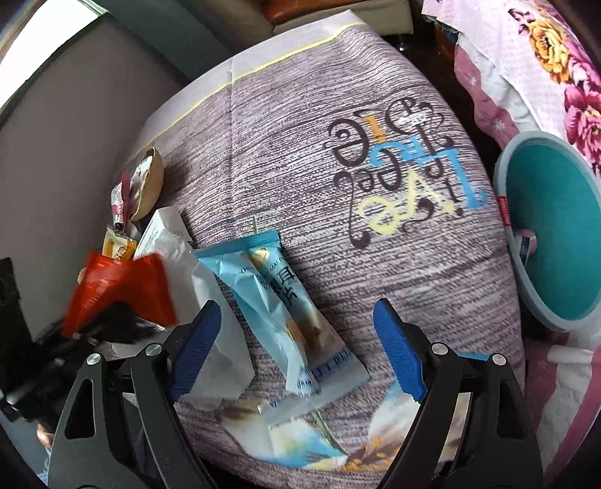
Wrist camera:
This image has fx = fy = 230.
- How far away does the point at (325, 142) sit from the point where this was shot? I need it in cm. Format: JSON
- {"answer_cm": 18.5}
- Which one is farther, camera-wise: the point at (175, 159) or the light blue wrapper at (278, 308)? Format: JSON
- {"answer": "point at (175, 159)"}
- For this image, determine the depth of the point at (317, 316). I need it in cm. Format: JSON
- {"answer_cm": 12.9}
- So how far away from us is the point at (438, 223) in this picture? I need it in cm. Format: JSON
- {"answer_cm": 13.1}
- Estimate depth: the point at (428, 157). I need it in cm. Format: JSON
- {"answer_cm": 14.5}
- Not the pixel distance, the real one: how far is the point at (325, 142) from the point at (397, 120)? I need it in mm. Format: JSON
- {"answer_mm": 67}
